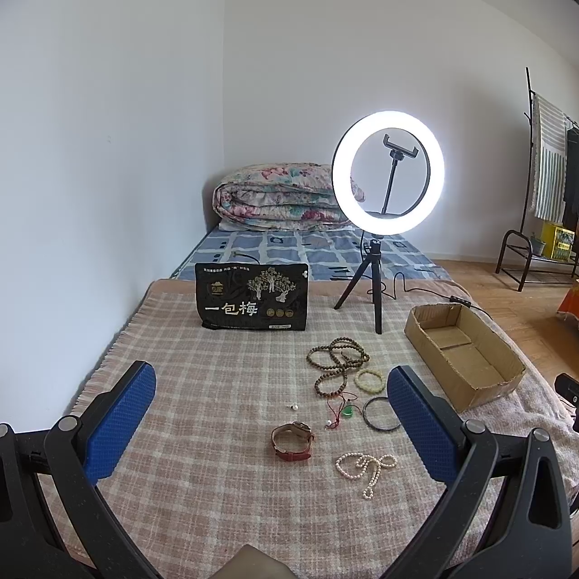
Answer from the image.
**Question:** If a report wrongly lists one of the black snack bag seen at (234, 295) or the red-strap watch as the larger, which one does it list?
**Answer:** the red-strap watch

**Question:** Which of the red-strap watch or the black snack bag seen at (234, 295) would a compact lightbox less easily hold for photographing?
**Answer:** the black snack bag

